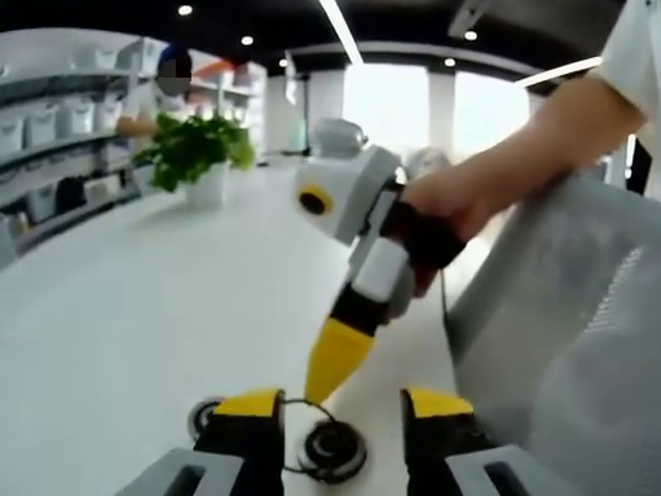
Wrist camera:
Q1. How far from the camera would you say point column 274, row 80 is? In inches, please. Answer in JSON.
A1. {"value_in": 176.6}

Q2. Point column 195, row 232 or point column 361, row 390, which one's closer? Answer in JSON.
A2. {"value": "point column 361, row 390"}

Q3. So is point column 509, row 319 further from the camera than 19 inches, would you say? Answer in JSON.
A3. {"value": false}

Q4. Work out how far point column 509, row 319 is from point column 195, row 232. In inches, please. Answer in JSON.
A4. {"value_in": 22.9}

Q5. Camera distance of point column 413, row 304? In inches, please. Answer in JSON.
A5. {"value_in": 11.8}

Q6. Could you estimate how far point column 528, row 263 is from the camera? In inches, please. Answer in JSON.
A6. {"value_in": 7.9}

Q7. How far does point column 506, row 338 lie from the point of view of this shot? In inches, please. Answer in JSON.
A7. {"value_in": 7.7}

Q8. Estimate the distance that separates point column 361, row 390 and point column 528, row 263. In inches, please. Answer in JSON.
A8. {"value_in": 7.2}

